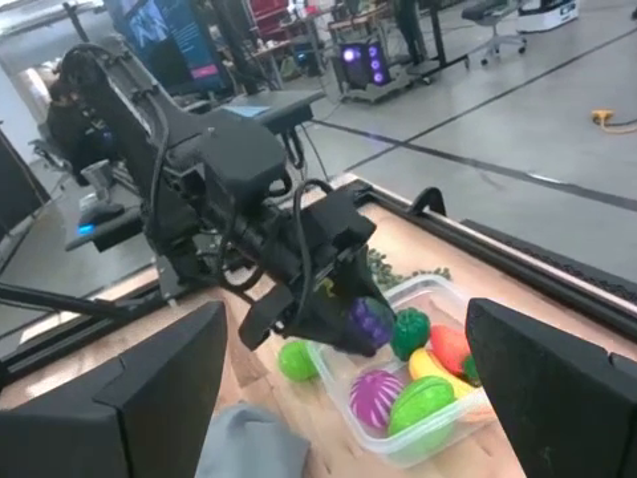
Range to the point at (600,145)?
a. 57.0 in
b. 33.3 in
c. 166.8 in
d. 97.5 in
d
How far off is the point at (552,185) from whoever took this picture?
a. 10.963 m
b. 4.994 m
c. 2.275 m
c
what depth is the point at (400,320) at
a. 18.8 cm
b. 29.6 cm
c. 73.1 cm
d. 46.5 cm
d
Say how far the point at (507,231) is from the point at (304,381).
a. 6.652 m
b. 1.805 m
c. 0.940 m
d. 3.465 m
b
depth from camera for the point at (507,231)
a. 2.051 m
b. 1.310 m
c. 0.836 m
a
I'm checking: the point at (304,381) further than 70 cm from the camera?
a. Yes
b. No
b
